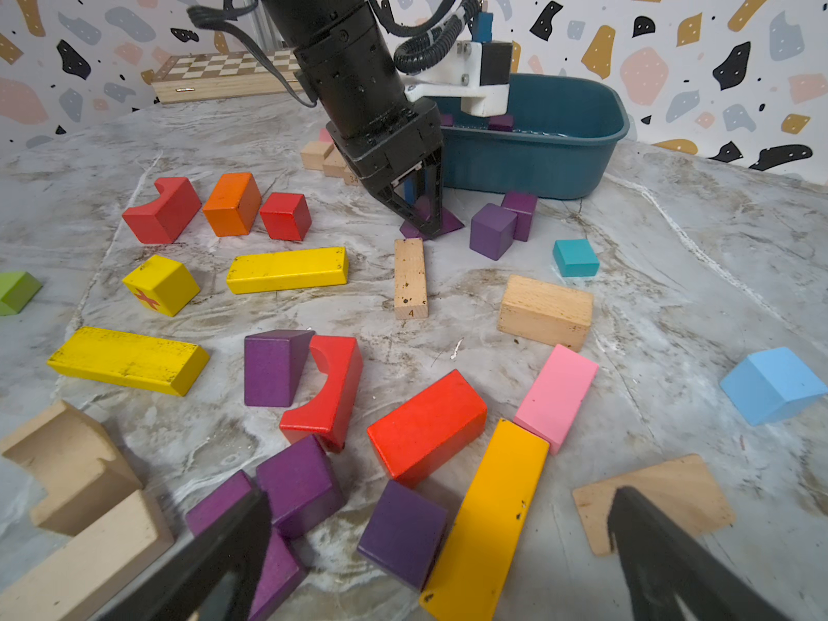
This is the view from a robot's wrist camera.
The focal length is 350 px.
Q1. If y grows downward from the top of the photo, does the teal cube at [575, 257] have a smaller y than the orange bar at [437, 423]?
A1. yes

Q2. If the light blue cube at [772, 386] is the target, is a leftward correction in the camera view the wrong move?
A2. yes

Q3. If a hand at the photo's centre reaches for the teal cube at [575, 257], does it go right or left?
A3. right

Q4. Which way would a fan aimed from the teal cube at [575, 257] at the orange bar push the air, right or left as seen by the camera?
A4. left

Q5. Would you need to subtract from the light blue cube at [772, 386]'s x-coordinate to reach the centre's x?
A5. yes

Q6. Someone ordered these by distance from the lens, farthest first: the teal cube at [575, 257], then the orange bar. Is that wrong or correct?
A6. correct

